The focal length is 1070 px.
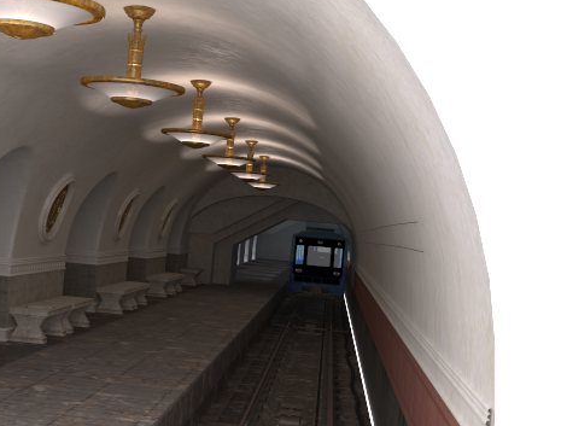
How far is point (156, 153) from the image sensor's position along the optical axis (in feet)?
72.1

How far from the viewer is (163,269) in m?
30.8

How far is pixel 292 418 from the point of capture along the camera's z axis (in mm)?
16634

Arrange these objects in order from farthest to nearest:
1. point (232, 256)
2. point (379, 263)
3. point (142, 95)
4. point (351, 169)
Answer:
point (232, 256) > point (379, 263) > point (351, 169) > point (142, 95)

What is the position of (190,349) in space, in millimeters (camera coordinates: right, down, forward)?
(-1489, 2171, 16938)

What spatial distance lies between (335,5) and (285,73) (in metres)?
5.38

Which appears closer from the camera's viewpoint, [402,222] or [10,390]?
[402,222]

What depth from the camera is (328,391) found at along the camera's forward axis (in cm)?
2006

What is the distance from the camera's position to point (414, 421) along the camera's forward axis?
9.45 meters

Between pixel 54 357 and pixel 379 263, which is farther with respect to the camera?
pixel 379 263

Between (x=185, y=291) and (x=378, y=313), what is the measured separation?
1423 cm

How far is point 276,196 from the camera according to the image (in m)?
34.2

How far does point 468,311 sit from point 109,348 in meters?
10.7

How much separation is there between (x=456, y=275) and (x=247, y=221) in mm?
29384

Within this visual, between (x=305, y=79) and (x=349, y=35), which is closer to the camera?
(x=349, y=35)

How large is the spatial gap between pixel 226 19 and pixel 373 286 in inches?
399

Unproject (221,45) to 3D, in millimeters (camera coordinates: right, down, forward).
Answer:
(-674, -1811, 11582)

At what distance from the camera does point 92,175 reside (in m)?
18.9

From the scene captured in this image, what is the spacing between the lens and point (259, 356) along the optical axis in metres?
25.4

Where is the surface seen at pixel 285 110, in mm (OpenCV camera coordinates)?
(22, -1512, 15858)

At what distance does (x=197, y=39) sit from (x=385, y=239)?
4396 mm

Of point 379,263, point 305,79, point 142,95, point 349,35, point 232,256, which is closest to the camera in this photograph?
point 349,35

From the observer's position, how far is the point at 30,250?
1680 centimetres
